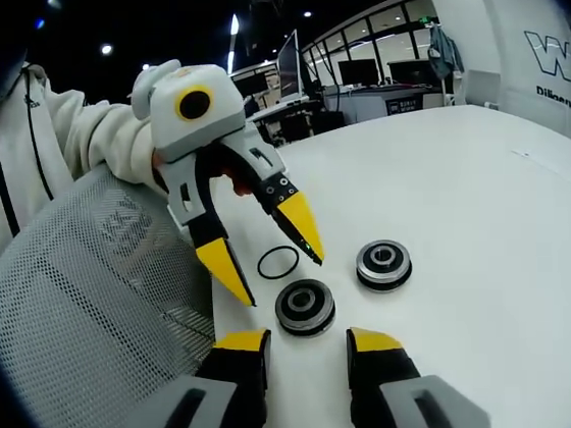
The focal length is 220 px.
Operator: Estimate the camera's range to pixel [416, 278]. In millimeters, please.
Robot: 140 mm.
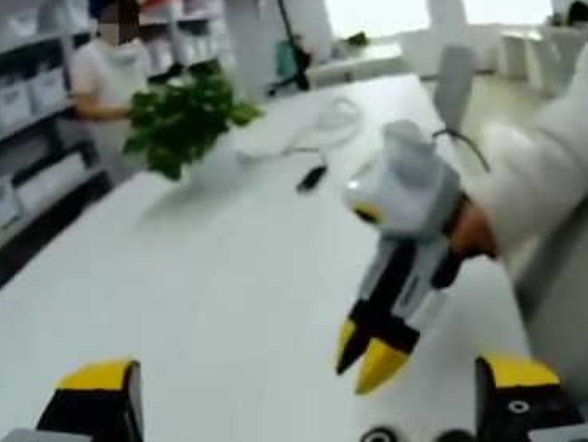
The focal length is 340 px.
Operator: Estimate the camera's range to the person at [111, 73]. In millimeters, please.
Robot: 1303 mm.
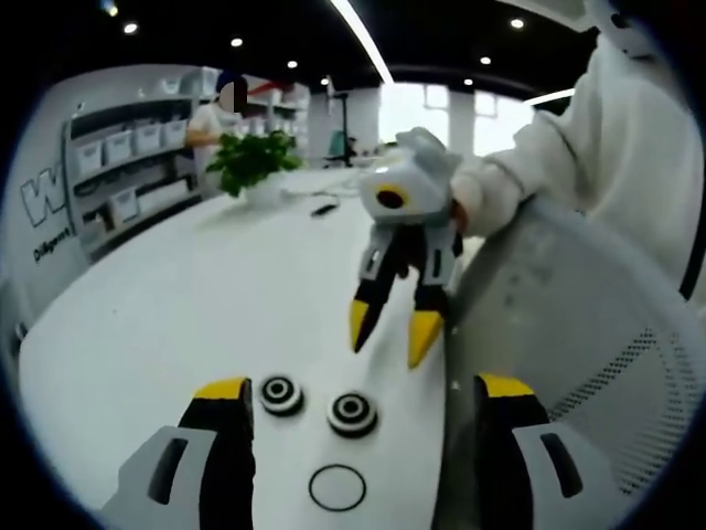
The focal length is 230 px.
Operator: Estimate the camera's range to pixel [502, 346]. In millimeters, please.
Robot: 205 mm.
